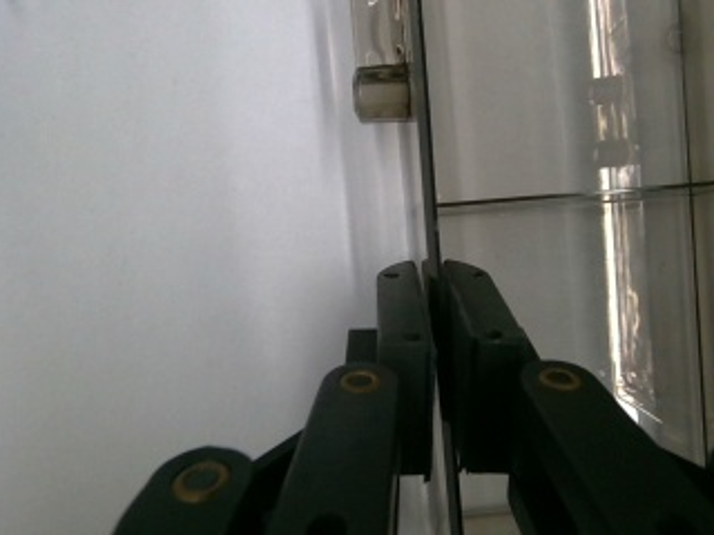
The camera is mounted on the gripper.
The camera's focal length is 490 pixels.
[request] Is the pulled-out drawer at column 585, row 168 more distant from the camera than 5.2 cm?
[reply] yes
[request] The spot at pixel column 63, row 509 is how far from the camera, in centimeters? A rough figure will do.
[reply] approximately 12 cm
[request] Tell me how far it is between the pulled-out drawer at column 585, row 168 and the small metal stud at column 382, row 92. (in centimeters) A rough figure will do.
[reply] approximately 5 cm
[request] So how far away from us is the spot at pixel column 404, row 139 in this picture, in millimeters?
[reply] approximately 112 mm
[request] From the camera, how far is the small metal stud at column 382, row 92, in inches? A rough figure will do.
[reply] approximately 4 in
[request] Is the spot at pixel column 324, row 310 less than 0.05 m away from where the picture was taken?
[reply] no
